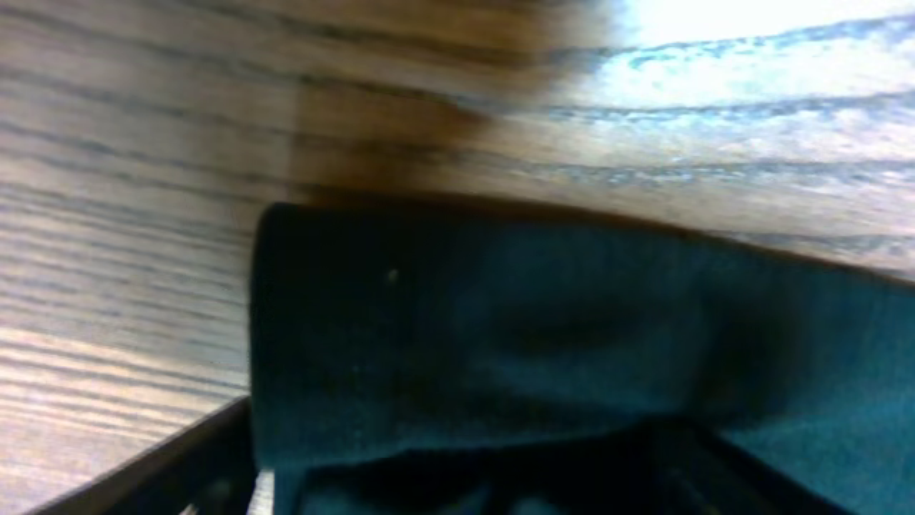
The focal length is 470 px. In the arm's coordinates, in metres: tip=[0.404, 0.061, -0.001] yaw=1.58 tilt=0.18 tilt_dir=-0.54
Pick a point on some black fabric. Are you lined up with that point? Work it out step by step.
Black fabric: pixel (459, 335)
Spot straight below the gripper: (454, 422)
Gap right in the picture ~ 0.000 m
Gap up in the picture ~ 0.027 m
Picture right, in the arm's axes = (cos(yaw), sin(yaw)) = (cos(1.58), sin(1.58)) = (-0.009, 1.000)
Picture up, in the arm's axes = (-sin(yaw), cos(yaw)) = (-1.000, -0.009)
Move = gap right * picture right + gap up * picture up = 0.000 * (-0.009, 1.000) + 0.027 * (-1.000, -0.009) = (-0.027, 0.000) m
New position = tip + move = (0.404, 0.061) + (-0.027, 0.000) = (0.377, 0.061) m
Distance to move = sqrt((-0.027)**2 + 0.000**2) = 0.027 m
Lined up (within 0.02 m)? 0.027 >= 0.02, so no
